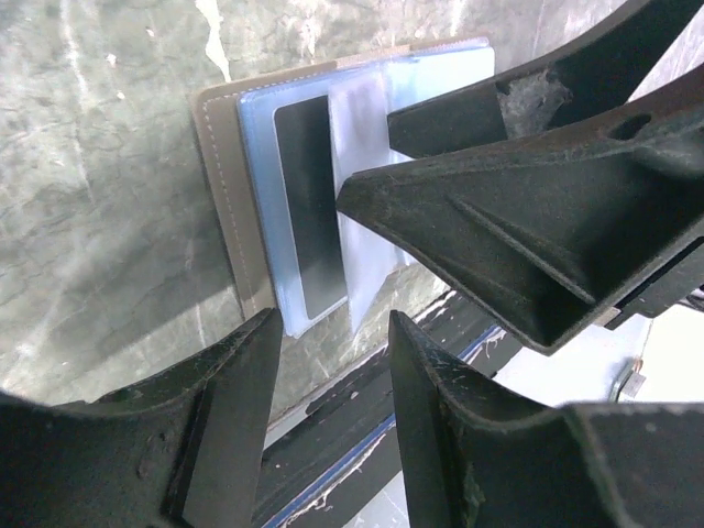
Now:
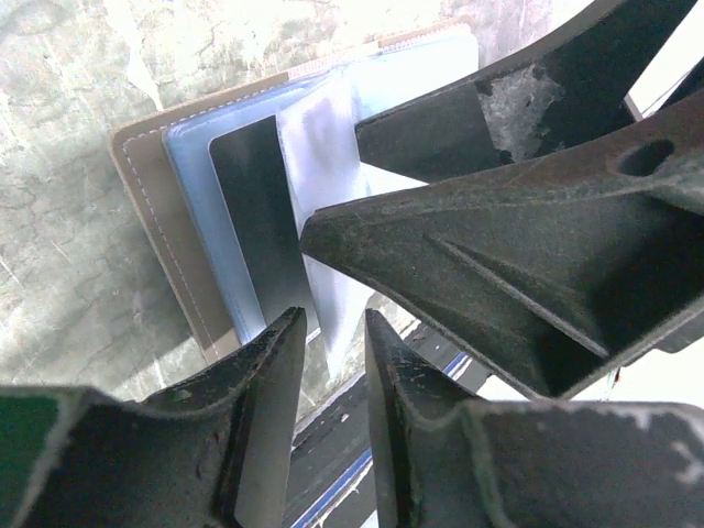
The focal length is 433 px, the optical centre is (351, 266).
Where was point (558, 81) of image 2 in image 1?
[567, 86]
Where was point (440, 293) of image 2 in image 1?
[458, 249]
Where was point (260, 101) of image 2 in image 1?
[315, 81]
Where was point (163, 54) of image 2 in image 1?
[235, 36]
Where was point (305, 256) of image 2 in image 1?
[340, 216]
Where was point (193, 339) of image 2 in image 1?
[231, 292]
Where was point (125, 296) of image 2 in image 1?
[181, 242]
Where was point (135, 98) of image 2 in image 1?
[210, 70]
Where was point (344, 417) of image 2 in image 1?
[354, 394]
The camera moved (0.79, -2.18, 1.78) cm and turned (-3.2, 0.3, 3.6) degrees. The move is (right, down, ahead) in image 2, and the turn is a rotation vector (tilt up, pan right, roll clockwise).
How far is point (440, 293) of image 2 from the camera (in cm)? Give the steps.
Match in image 1: (458, 249)
Lens distortion: small
With the camera's turn undone = (458, 249) rotated by (3.2, -0.3, -3.6) degrees = (454, 218)
Parallax in y = 218 - 293 = -75 px
Pixels from centre = 218 - 266 = -48 px
Depth = (focal length × move down - pixels from centre × move ahead) / parallax = (433 × (-2.18) - (-48) × 1.78) / (-75) = (-943.94 - (-85.44)) / (-75) = -858.5 / (-75) = 11.4 cm
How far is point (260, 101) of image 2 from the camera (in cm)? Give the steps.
Match in image 1: (315, 81)
Lens distortion: small
With the camera's turn undone = (315, 81) rotated by (3.2, -0.3, -3.6) degrees = (299, 54)
Parallax in y = 54 - 101 = -47 px
Pixels from centre = 54 - 266 = -212 px
Depth = (focal length × move down - pixels from centre × move ahead) / parallax = (433 × (-2.18) - (-212) × 1.78) / (-47) = (-943.94 - (-377.36)) / (-47) = -566.58 / (-47) = 12.1 cm
